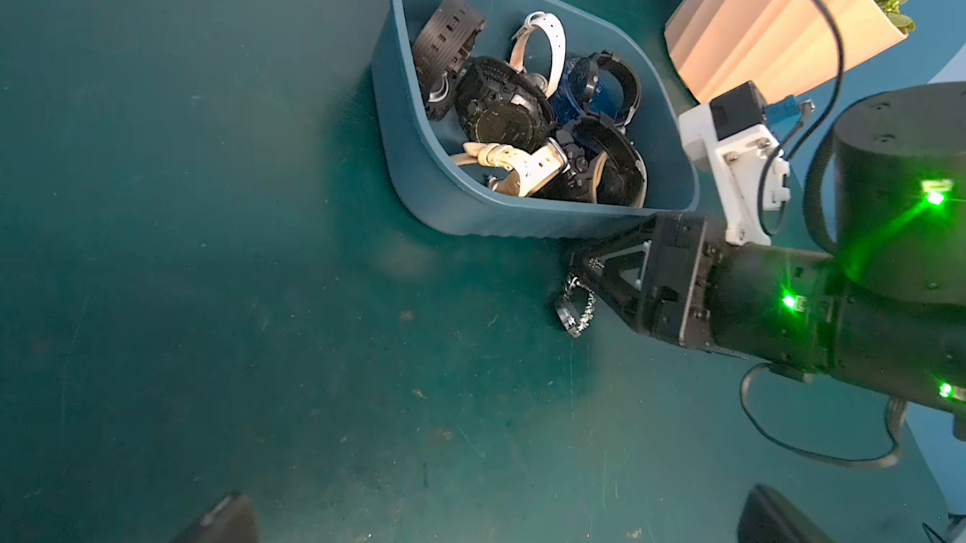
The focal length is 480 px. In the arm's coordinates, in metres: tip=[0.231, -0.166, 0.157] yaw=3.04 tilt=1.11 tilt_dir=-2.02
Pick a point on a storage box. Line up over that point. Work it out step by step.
Storage box: pixel (414, 173)
Going straight down, the gripper lands at: (298, 498)
Gap right in the image: about 0.022 m
Gap up in the image: about 0.140 m
Image right, in the arm's axes = (cos(yaw), sin(yaw)) = (cos(3.04), sin(3.04)) = (-0.995, 0.101)
Image up, in the arm's axes = (-sin(yaw), cos(yaw)) = (-0.101, -0.995)
Move = gap right * image right + gap up * image up = 0.022 * (-0.995, 0.101) + 0.140 * (-0.101, -0.995) = (-0.036, -0.137) m
New position = tip + move = (0.231, -0.166) + (-0.036, -0.137) = (0.195, -0.303) m
Distance to move = sqrt((-0.036)^2 + (-0.137)^2) = 0.142 m
Lined up to begin with (within 0.02 m)? 0.142 >= 0.02, so no
